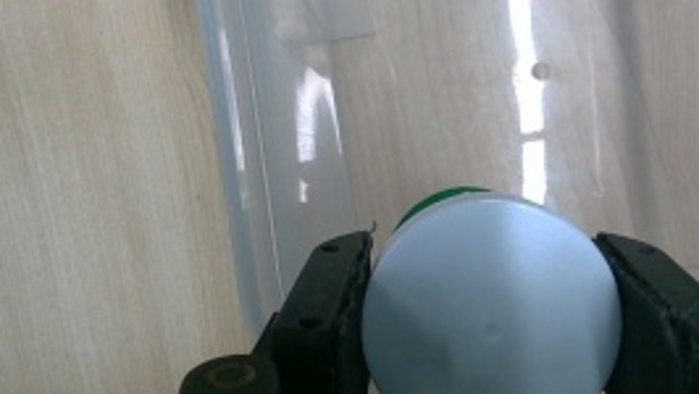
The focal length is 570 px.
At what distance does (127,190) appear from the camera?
0.203m

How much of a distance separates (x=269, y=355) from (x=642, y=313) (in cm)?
5.2

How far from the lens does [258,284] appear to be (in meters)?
0.199

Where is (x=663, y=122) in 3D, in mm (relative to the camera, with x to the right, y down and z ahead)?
(104, -25, 179)

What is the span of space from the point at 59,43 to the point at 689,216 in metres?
0.216

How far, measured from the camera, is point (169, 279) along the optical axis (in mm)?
203

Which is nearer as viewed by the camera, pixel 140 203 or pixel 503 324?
pixel 503 324

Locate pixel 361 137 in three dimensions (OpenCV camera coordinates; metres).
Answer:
(0.005, -0.019, 0.192)

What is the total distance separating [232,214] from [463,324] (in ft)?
0.423

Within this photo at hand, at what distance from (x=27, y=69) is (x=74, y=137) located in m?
0.026

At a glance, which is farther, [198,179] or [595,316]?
[198,179]

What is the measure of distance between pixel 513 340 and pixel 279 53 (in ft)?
0.457

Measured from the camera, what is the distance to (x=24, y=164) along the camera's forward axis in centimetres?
20.8

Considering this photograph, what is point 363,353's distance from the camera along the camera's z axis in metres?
0.087

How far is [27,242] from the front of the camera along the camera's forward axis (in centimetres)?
20.8

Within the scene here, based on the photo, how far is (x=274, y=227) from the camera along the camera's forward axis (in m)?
0.197

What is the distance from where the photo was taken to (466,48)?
186 mm

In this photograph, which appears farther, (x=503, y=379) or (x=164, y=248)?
(x=164, y=248)

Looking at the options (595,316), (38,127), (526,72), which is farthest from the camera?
(38,127)

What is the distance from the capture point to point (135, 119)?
0.202 m

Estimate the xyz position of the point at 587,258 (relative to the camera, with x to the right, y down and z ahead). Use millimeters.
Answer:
(36, 9, 82)

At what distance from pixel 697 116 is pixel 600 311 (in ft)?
0.430

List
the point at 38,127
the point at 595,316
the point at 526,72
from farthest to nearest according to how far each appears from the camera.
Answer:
1. the point at 38,127
2. the point at 526,72
3. the point at 595,316
